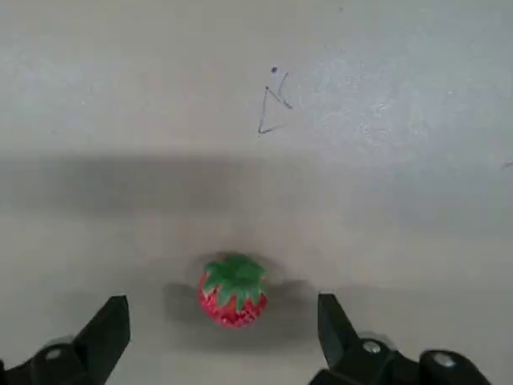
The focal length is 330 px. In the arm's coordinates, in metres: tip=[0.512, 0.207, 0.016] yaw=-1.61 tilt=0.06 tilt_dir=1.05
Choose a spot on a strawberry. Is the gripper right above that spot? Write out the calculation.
Strawberry: pixel (232, 290)
Spot straight below the gripper: (226, 297)
Gap right in the picture ≈ 0.004 m
Gap up in the picture ≈ 0.007 m
Picture right, in the arm's axes = (cos(yaw), sin(yaw)) = (cos(-1.61), sin(-1.61)) = (-0.039, -0.999)
Picture up, in the arm's axes = (-sin(yaw), cos(yaw)) = (0.999, -0.039)
Move = gap right × picture right + gap up × picture up = 0.004 × (-0.039, -0.999) + 0.007 × (0.999, -0.039) = (0.007, -0.004) m
Target = tip + move = (0.512, 0.207) + (0.007, -0.004) = (0.519, 0.203) m
Distance to move = √(0.007² + (-0.004)²) = 0.008 m
Lined up (within 0.02 m)? 0.008 < 0.02, so yes
